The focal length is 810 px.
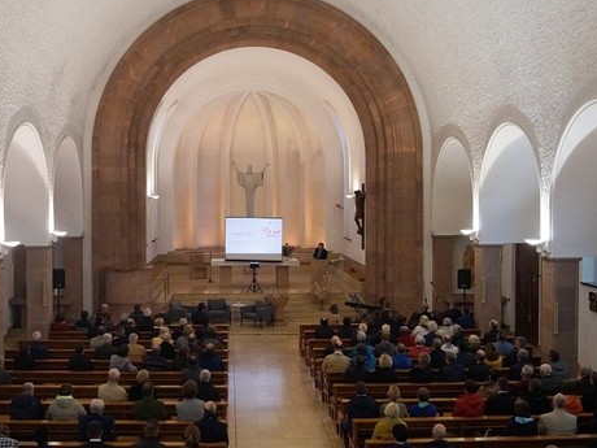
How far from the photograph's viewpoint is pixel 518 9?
440 inches

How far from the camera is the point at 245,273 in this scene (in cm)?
2340

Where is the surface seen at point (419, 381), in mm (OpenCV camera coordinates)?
(1659, 2155, 11326)

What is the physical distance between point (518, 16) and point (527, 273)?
8.09m

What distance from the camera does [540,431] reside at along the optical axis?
888 centimetres

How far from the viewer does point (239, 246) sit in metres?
22.4

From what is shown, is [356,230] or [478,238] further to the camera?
[356,230]

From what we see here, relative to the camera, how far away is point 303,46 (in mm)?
18942

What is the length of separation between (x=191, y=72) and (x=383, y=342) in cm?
1274

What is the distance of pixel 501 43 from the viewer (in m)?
12.5

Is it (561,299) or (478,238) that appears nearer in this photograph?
(561,299)

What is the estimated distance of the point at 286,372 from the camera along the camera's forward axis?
14624mm

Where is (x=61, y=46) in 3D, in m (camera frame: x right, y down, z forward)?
(-4.14, -3.11, 13.77)

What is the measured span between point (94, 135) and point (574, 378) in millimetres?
11328

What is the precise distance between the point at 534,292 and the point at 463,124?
439 centimetres

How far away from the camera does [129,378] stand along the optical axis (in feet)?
38.0

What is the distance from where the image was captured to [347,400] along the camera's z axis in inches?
419

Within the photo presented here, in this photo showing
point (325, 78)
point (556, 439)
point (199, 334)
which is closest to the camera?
point (556, 439)

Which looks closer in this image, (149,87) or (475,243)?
(475,243)

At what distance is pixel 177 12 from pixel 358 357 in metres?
10.1

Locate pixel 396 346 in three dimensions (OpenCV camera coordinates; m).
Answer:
(1.56, 1.94, 13.11)

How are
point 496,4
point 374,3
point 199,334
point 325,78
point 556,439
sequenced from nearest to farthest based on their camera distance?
1. point 556,439
2. point 496,4
3. point 199,334
4. point 374,3
5. point 325,78

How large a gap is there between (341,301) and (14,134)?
11289 mm
